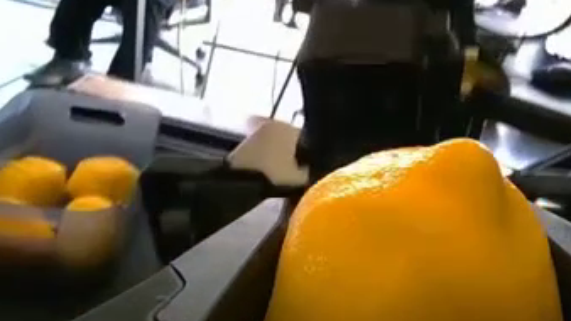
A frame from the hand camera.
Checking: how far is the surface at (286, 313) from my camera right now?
Roughly 7.7 cm from the viewpoint.
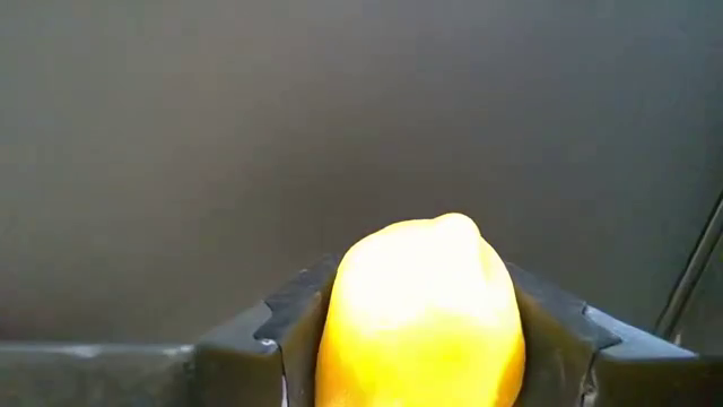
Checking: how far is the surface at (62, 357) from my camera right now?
Roughly 3.6 cm from the viewpoint.
